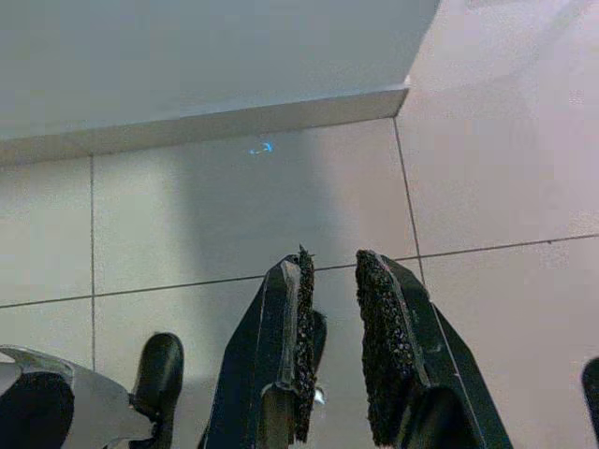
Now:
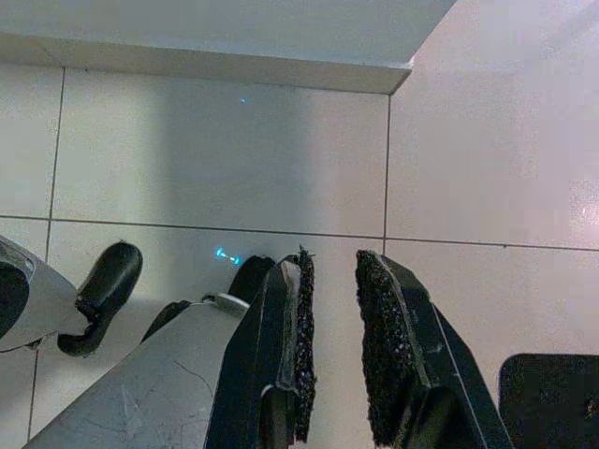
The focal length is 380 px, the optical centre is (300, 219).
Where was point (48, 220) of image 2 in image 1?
[91, 297]
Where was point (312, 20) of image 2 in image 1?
[305, 63]
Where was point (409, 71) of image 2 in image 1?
[407, 90]
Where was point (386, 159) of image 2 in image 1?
[404, 178]
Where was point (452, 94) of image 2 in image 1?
[456, 104]
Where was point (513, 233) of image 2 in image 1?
[554, 226]
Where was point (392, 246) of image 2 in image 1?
[429, 263]
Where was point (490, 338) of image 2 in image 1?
[560, 342]
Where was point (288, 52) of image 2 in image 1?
[290, 98]
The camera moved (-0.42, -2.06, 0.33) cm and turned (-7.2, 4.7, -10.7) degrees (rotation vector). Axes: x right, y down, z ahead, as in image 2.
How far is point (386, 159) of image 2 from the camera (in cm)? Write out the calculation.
Same point in image 1: (404, 178)
Lens distortion: small
Without the rotation = (404, 178) rotated by (7.2, -4.7, 10.7) degrees = (383, 148)
Shift in y = 148 - 159 = -11 px
Pixels from centre = 148 - 219 = -71 px
Depth = (focal length * move down - pixels from centre * move ahead) / shift = (380 * (-2.06) - (-71) * 0.33) / (-11) = (-782.8 - (-23.43)) / (-11) = -759.37 / (-11) = 69.0 cm
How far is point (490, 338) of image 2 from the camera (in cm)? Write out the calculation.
Same point in image 1: (560, 342)
Lens distortion: small
Without the rotation = (560, 342) rotated by (7.2, -4.7, 10.7) degrees = (488, 326)
Shift in y = 326 - 338 = -12 px
Pixels from centre = 326 - 219 = 107 px
Depth = (focal length * move down - pixels from centre * move ahead) / shift = (380 * (-2.06) - 107 * 0.33) / (-12) = (-782.8 - 35.31) / (-12) = -818.11 / (-12) = 68.2 cm
